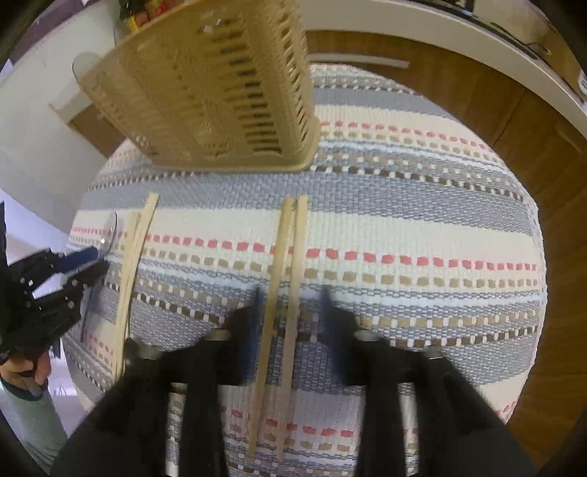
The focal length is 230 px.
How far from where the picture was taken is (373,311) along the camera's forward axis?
13.5cm

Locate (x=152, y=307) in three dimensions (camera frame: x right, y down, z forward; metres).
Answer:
(-0.122, 0.060, 0.162)

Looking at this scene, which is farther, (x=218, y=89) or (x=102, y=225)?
(x=102, y=225)

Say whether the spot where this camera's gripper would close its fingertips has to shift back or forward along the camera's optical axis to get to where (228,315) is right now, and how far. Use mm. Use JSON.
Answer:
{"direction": "forward", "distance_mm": 21}

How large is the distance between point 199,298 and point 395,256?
0.146 meters

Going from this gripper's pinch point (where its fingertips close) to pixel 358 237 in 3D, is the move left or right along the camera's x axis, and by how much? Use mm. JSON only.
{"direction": "right", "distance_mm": 45}

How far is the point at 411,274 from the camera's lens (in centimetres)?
13.8

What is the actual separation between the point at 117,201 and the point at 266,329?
0.239 meters

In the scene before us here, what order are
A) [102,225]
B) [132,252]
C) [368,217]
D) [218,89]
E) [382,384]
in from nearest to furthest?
[382,384], [218,89], [368,217], [132,252], [102,225]

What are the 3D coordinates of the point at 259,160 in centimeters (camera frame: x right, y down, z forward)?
(-2.7, -6.3, 17.4)

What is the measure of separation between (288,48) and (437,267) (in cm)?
16.7

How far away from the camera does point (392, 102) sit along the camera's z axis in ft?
0.631

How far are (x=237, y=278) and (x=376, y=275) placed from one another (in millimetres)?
97

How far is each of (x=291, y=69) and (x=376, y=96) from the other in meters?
0.145

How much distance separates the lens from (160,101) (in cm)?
11.6

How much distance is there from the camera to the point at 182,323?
0.502 feet

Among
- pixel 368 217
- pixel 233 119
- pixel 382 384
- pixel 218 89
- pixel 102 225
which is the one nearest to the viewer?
pixel 382 384

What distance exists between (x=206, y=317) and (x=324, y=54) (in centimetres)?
33.6

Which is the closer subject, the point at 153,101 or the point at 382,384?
the point at 382,384

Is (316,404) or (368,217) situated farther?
(368,217)

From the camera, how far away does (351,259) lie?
5.85 inches

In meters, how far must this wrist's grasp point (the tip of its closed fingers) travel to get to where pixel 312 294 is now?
0.020

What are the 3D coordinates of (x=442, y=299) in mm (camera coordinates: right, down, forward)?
(104, 42, 127)

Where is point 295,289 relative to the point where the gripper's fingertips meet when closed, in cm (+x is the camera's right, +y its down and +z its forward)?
(0.1, -0.3, 1.9)

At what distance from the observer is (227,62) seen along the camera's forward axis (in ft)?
0.292

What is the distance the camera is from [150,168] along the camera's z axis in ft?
0.724

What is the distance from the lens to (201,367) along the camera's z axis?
2.60 inches
